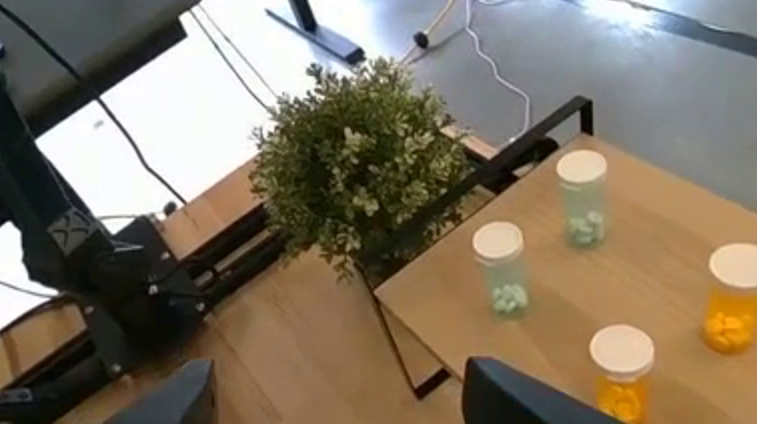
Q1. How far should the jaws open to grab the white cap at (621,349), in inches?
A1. 1.0

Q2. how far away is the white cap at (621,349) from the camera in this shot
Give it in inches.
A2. 11.6

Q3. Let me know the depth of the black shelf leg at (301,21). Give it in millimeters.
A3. 2648

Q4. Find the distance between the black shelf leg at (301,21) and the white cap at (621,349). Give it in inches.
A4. 101.8

